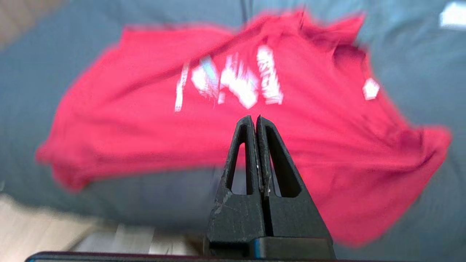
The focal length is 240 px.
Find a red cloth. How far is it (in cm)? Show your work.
Pixel: (284, 70)
Edges: (81, 77), (447, 149)
Apparent span = √((447 - 81)² + (149 - 77)²) = 373 px
Actual span ≈ 54.4 cm
Depth = focal length · actual span / apparent span = 240 · 54.4 / 373 = 35.0 cm
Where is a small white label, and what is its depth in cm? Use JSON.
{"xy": [371, 87], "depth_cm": 34.1}
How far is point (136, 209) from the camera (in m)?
0.363
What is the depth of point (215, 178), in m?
0.315
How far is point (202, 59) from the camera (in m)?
0.432
